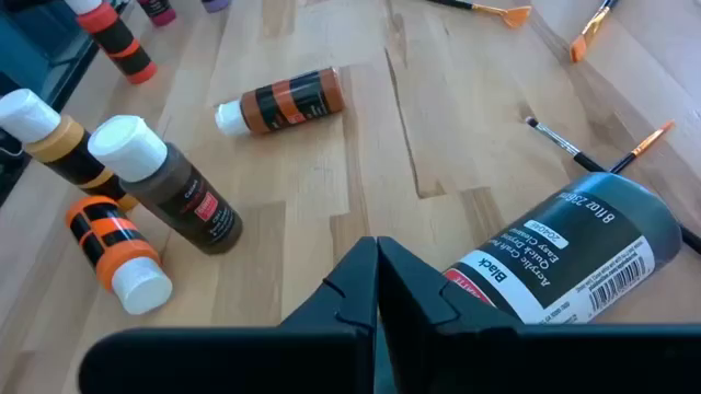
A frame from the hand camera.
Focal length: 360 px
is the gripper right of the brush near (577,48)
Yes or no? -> No
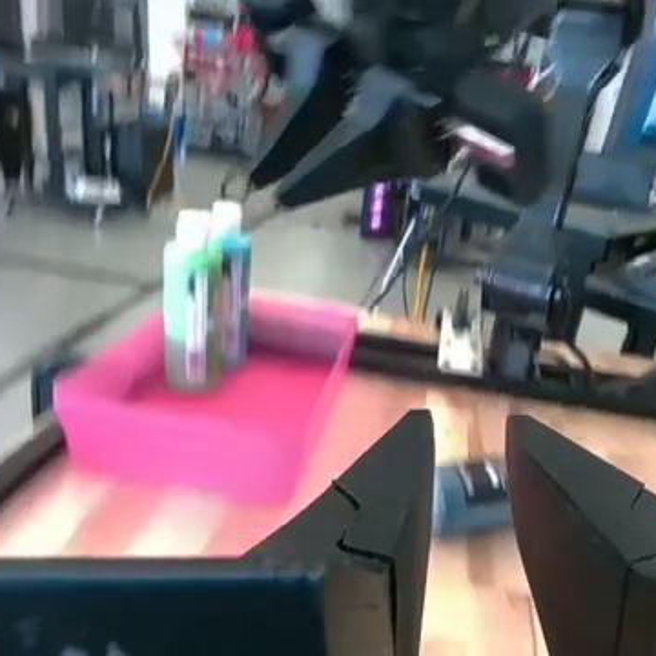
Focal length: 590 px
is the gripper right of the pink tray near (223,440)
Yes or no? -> Yes
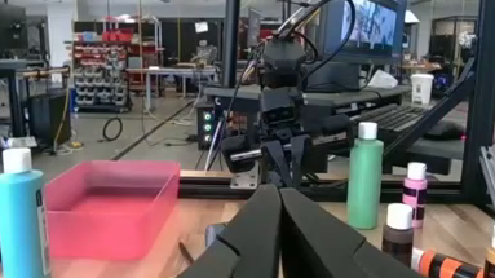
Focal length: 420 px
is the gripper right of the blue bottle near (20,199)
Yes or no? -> Yes
